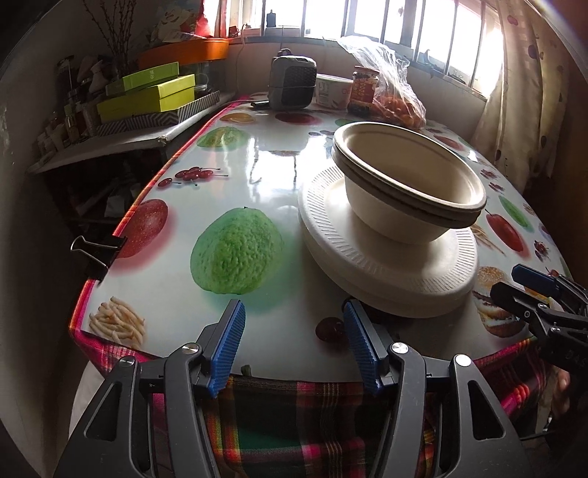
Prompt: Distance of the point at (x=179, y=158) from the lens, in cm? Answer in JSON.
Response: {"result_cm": 27.3}

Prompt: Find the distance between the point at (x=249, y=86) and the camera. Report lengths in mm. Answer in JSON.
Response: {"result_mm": 654}

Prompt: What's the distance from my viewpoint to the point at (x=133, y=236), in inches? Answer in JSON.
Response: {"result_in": 6.9}

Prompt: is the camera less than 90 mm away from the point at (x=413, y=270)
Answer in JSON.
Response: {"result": false}

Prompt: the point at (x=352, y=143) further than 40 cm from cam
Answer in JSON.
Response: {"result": false}

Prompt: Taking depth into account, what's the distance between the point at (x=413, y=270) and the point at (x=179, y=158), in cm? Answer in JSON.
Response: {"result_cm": 31.2}

